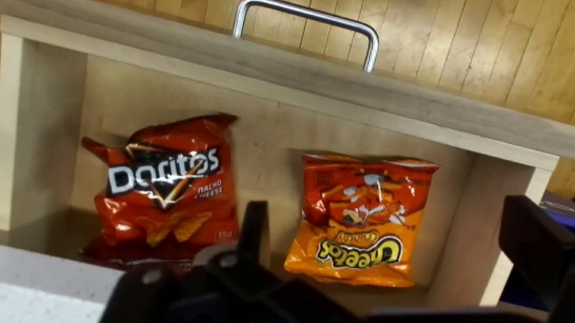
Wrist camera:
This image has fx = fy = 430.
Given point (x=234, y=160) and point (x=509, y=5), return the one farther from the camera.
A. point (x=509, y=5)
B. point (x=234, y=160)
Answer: A
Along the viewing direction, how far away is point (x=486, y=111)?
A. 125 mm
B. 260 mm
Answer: B
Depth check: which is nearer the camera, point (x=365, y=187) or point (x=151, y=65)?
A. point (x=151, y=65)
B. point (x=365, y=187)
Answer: A
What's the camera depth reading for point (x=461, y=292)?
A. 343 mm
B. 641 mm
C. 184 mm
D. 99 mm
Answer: A
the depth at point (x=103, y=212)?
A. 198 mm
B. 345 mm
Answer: B
